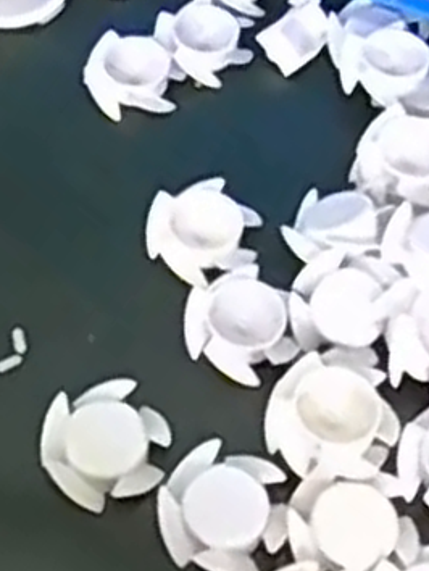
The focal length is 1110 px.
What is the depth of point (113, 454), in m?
0.36
